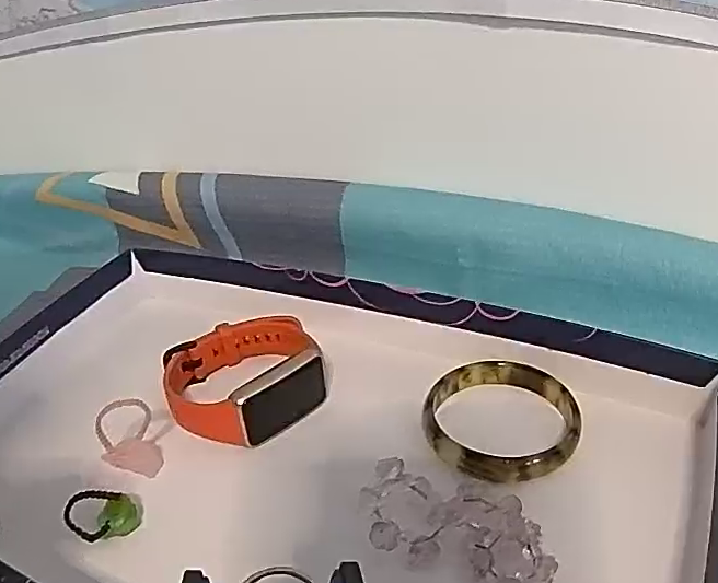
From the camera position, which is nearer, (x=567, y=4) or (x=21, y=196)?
(x=567, y=4)

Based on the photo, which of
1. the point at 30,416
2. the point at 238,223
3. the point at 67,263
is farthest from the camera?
the point at 67,263

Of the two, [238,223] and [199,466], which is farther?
[238,223]

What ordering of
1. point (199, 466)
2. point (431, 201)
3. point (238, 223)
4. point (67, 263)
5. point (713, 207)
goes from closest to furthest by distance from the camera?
point (199, 466), point (713, 207), point (431, 201), point (238, 223), point (67, 263)

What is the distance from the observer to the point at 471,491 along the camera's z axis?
0.22 m

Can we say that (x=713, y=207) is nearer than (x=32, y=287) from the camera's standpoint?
Yes

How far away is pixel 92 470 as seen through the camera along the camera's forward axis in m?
0.24

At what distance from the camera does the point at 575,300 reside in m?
0.32

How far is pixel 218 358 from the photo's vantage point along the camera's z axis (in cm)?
29.0

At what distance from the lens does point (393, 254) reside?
0.36 metres

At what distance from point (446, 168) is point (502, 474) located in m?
0.18

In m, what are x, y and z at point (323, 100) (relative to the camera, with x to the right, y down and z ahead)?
(-0.017, -0.106, 0.360)

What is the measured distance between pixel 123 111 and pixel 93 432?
241 mm

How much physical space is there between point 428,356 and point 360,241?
95mm

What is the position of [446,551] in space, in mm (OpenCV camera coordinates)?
(29, 82, 202)

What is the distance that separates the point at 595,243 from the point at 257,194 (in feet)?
0.62

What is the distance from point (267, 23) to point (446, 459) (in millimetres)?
252

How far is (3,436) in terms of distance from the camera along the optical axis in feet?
0.85

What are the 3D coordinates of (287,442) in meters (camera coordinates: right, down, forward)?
(-0.027, 0.058, 0.250)

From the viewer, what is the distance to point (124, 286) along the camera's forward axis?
1.125 ft

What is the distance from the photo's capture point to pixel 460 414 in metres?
0.26

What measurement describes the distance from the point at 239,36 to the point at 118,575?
0.954ft

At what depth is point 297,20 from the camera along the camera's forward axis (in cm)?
34.3
